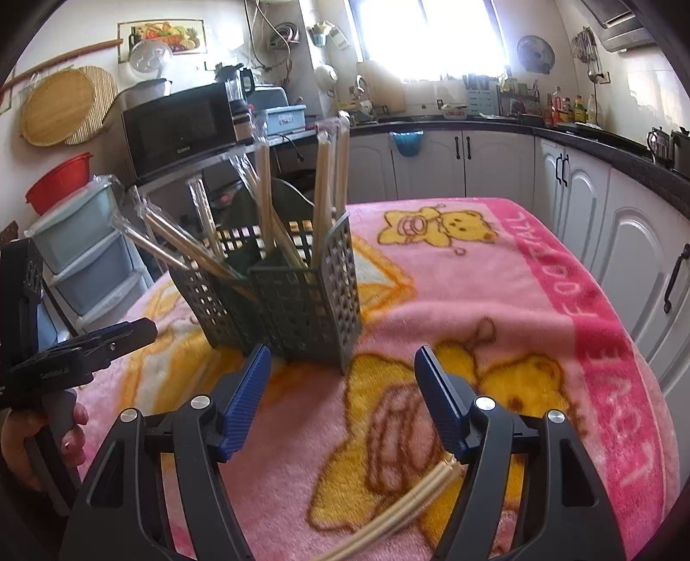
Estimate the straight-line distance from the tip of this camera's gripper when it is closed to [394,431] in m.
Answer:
0.091

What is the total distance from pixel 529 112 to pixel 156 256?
6.437 feet

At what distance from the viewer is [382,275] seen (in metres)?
0.341

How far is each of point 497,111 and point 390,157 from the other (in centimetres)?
89.7

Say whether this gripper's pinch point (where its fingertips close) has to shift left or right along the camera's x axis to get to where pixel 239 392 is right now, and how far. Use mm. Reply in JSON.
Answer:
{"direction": "left", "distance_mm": 37}

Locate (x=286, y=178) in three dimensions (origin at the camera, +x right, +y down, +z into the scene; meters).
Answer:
(-0.336, -0.637, 1.480)

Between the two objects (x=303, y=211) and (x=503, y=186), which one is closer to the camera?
(x=303, y=211)

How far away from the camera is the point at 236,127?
3.082 feet

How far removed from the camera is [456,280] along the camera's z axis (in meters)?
0.304

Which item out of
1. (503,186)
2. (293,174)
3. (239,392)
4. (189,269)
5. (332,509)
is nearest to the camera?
(239,392)

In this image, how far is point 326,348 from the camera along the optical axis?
0.221 meters

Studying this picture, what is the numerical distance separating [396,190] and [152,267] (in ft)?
4.327

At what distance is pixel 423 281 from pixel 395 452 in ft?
0.686

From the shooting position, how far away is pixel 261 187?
188 mm

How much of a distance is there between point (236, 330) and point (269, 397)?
0.246ft

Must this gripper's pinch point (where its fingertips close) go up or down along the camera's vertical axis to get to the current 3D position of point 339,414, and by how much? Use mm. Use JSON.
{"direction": "down", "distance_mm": 66}

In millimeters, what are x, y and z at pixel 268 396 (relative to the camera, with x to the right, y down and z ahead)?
(-66, 101, 216)

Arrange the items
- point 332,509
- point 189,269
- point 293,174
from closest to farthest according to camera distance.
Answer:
1. point 332,509
2. point 189,269
3. point 293,174

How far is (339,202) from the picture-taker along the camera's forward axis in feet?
0.678

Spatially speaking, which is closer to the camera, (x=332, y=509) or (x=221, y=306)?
(x=332, y=509)

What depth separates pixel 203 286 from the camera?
22.7 cm

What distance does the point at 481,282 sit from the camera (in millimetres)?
290

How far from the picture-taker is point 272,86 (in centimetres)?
124.7

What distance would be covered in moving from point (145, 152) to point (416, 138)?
1.206m

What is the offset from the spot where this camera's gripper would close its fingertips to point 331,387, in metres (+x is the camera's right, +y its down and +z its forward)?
(-0.010, 0.052, 0.086)

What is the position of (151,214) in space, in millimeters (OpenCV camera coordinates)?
(-142, -52, 155)

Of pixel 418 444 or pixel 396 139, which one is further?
pixel 396 139
